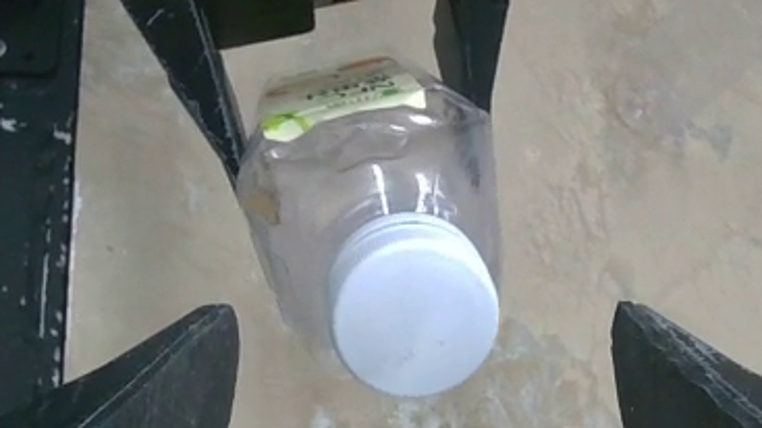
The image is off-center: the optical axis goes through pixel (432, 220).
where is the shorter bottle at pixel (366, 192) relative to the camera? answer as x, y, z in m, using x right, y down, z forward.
(-0.018, -0.008, 0.222)
